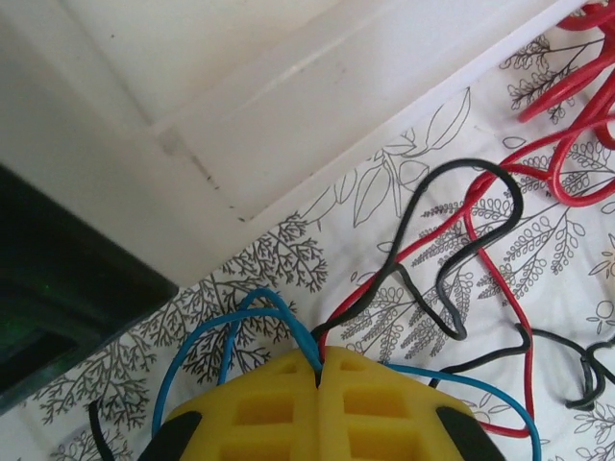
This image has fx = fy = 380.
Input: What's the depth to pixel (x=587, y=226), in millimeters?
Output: Maybe 110 mm.
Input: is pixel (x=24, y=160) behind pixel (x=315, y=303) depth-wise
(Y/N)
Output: N.
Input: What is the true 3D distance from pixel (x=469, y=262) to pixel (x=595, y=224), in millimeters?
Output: Around 42 mm, point to point.
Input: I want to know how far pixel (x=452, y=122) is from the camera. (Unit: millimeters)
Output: 103 mm or so.
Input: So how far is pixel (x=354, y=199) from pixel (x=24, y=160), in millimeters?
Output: Somewhere around 74 mm.
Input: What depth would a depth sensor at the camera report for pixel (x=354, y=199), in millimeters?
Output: 100 mm.
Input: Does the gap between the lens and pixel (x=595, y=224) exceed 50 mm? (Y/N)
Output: Y.
